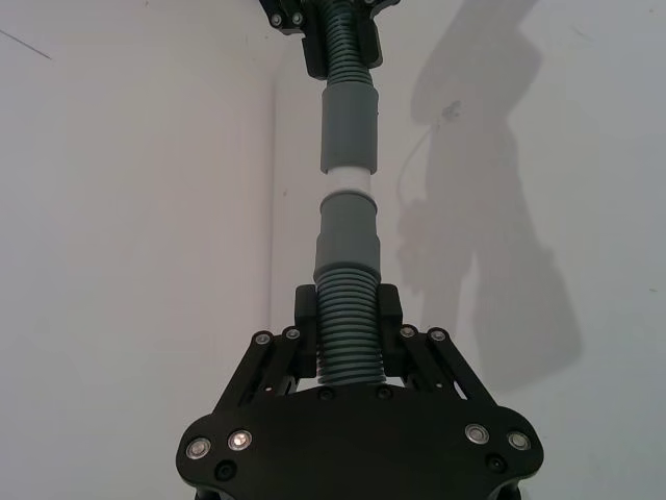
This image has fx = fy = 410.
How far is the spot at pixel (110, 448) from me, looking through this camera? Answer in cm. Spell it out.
Forty-one centimetres.
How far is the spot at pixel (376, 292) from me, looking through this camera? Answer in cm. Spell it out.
Sixteen centimetres.
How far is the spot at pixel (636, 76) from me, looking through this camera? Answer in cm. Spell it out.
Twenty-four centimetres.
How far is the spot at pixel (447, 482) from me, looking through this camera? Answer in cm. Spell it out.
Nine centimetres.
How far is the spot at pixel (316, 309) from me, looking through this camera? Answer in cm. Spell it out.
Sixteen centimetres.
